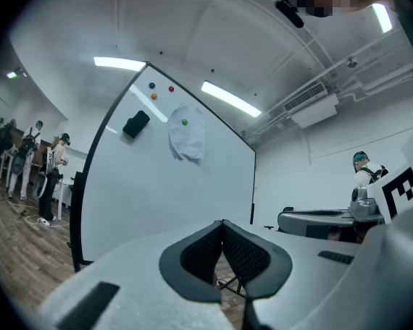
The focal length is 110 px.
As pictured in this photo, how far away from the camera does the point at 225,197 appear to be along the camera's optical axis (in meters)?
0.75

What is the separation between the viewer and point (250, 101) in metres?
2.28

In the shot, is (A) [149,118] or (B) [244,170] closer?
(A) [149,118]

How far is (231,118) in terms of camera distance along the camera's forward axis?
2.99 m

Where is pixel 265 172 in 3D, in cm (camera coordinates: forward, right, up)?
(281.5, 163.5, -21.6)

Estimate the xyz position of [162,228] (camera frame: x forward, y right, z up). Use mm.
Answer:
(435, -202, -280)

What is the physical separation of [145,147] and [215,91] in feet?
6.04

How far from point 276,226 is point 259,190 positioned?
1.10 meters

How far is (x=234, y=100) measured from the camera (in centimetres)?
179.4

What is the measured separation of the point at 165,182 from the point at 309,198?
248.7cm

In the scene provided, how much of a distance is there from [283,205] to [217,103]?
295.8 cm

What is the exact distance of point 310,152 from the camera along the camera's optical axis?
5.698 ft

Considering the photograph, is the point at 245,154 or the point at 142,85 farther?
the point at 245,154

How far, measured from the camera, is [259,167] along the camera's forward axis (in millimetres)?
3073

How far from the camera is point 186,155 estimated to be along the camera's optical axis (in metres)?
0.55

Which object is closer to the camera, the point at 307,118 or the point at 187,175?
the point at 187,175

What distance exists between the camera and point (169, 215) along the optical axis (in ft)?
1.53
